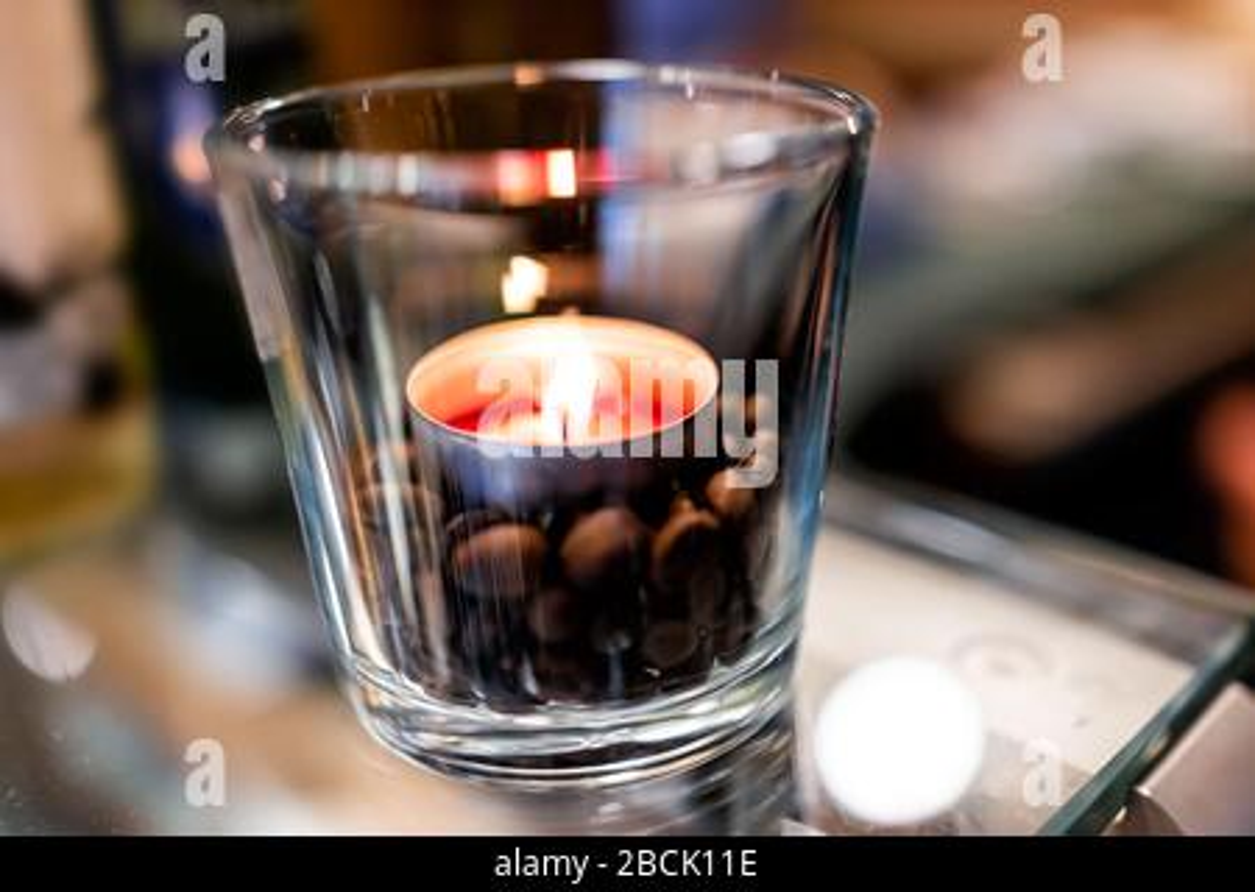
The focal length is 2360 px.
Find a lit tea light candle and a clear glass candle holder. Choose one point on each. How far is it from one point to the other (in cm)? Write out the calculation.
Lit tea light candle: at (561, 383), depth ≈ 30.1 cm
Clear glass candle holder: at (556, 391), depth ≈ 30.1 cm
Offset in the image plane ≈ 0.1 cm
Depth offset = 30.1 − 30.1 = 0.0 cm
Straight-line distance = √(offset in the image plane² + depth offset²) = √(0.1² + 0.0²) = 0.1 cm
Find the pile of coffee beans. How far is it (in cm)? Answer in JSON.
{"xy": [575, 583], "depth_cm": 28.8}
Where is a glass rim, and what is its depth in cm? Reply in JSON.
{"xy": [472, 171], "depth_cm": 26.9}
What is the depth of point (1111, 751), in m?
0.315
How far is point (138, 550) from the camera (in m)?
0.380
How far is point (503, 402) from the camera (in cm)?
29.9
